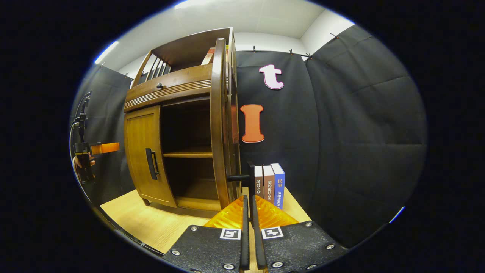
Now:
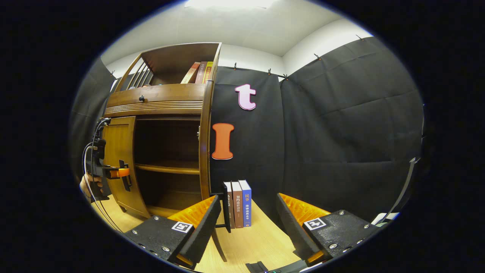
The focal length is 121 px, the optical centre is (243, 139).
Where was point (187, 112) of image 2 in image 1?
[208, 90]
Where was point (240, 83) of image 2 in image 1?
[263, 64]
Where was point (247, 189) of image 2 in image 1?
[281, 173]
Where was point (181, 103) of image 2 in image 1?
[201, 82]
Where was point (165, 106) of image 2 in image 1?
[185, 88]
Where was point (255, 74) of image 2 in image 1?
[277, 55]
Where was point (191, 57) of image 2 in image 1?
[205, 44]
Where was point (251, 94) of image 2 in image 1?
[276, 74]
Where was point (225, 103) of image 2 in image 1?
[251, 85]
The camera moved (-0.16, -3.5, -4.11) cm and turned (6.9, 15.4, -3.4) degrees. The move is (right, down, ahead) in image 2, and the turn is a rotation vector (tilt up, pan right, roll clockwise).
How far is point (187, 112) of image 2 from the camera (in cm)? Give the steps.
Same point in image 1: (208, 90)
Lens distortion: too large to triangulate
Depth by eye: about 32.3 cm
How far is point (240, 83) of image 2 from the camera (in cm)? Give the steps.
Same point in image 1: (263, 64)
Lens distortion: too large to triangulate
Depth by eye: about 83.9 cm
